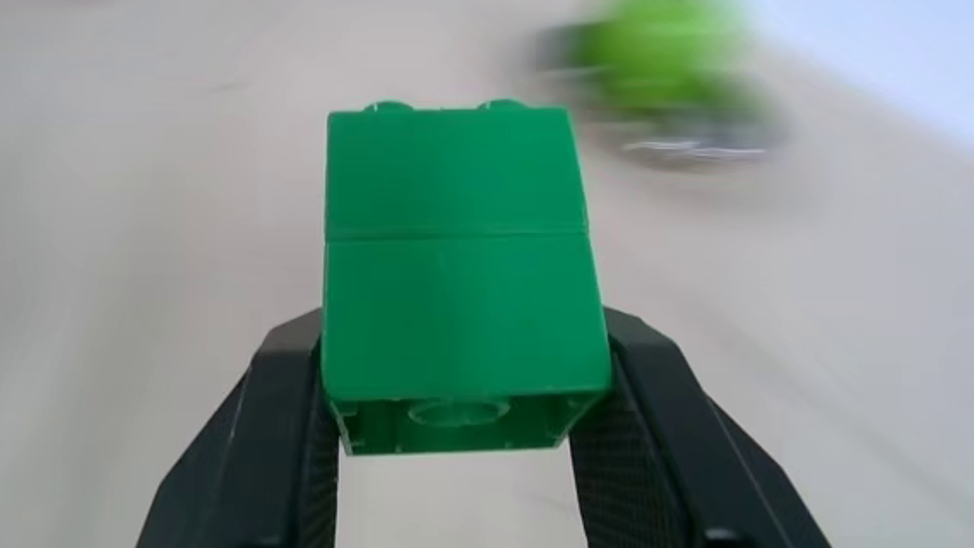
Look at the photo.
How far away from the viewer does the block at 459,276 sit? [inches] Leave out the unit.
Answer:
3.0
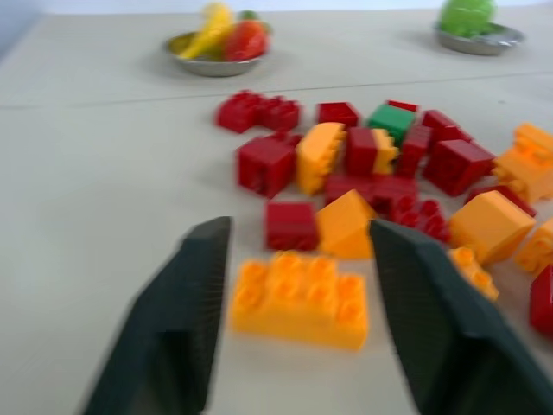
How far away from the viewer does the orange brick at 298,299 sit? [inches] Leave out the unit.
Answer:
6.1
